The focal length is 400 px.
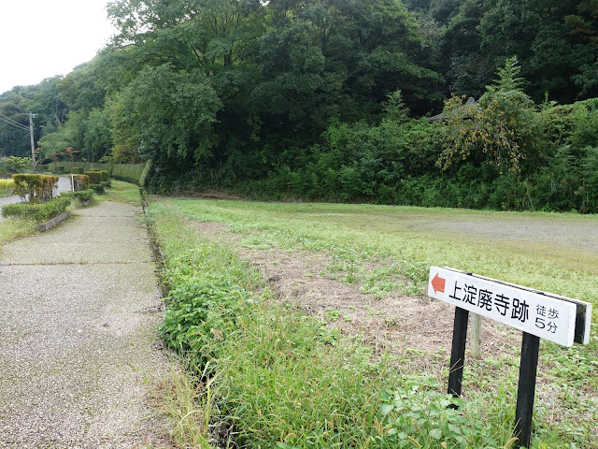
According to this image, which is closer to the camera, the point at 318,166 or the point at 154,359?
the point at 154,359

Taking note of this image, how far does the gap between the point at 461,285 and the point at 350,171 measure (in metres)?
14.2

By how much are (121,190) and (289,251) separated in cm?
2435

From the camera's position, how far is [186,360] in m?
2.47

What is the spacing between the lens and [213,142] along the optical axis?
21.0m

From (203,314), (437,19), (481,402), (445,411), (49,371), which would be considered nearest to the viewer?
(445,411)

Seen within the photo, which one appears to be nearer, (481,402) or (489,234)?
(481,402)

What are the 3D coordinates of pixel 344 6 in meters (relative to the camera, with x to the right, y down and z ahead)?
(2.20, -10.61, 19.56)

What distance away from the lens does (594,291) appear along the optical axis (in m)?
3.23

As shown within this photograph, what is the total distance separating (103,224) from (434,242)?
7922 mm

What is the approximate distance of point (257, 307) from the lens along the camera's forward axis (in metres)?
2.79

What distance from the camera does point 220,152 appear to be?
2242 cm

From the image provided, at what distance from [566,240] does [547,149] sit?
7253mm

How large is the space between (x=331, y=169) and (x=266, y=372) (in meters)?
15.1

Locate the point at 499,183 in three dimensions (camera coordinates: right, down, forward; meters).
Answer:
(6.10, -1.24, 12.25)

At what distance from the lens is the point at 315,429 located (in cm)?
160

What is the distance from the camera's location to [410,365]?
2.12 m

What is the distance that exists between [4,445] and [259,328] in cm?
126

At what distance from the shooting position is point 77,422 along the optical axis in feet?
6.26

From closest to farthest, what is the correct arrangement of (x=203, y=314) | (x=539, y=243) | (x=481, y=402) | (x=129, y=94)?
1. (x=481, y=402)
2. (x=203, y=314)
3. (x=539, y=243)
4. (x=129, y=94)

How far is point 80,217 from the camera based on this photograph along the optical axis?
36.9ft

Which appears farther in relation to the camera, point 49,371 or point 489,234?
point 489,234

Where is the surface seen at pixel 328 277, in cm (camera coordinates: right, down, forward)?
(28, 50, 380)
